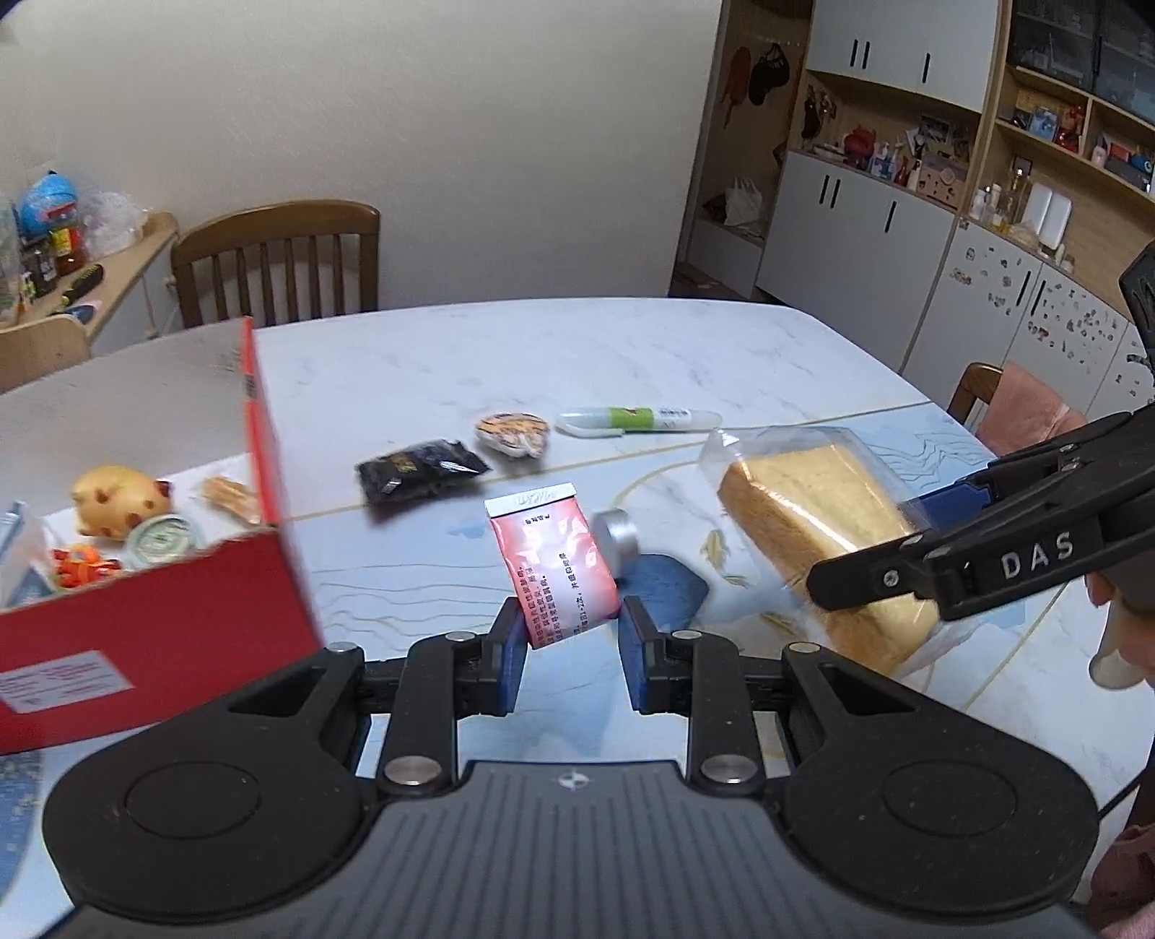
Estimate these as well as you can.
Operator: Sliding the camera sideways to get the red box at pixel <206, 624> out of the shot quickest, which way should it move, left or right?
Robot: right
Operator: Which of the black snack packet at pixel <419, 471> or the pink sachet at pixel <567, 591> could the wrist camera touch with a shorter straight move?
Robot: the pink sachet
Operator: If this image were split down the middle into two tiles, which tile would lack the part of the red box at pixel <206, 624>, left or right?
Robot: right
